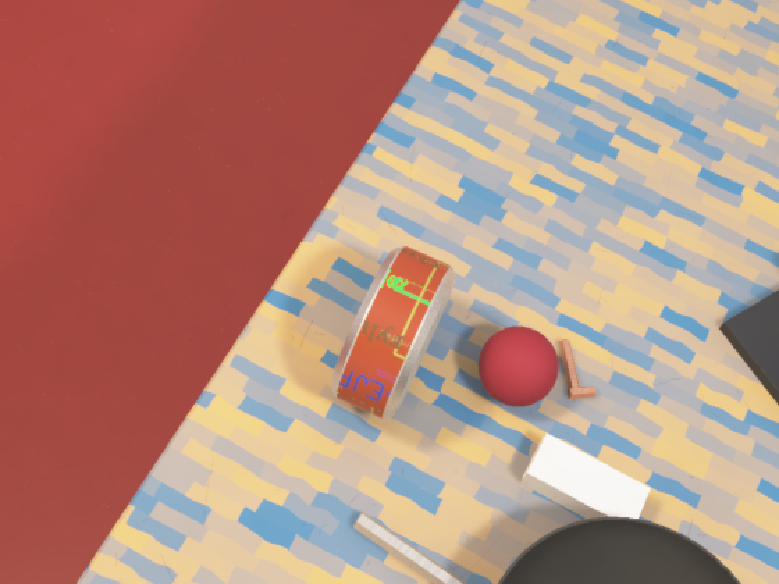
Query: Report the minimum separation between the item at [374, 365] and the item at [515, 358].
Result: Approx. 2.7 centimeters.
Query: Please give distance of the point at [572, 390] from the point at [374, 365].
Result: Approx. 13.3 centimeters.
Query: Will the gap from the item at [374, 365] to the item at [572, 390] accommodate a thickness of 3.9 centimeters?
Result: Yes.
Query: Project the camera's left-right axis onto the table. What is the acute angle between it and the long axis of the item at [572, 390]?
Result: Approx. 83°.
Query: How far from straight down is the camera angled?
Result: Approx. 27°.
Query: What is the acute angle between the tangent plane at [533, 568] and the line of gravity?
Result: Approx. 38°.
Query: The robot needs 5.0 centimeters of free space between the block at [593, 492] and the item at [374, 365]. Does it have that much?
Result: Yes.
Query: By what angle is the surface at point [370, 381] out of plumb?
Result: Approx. 26°.
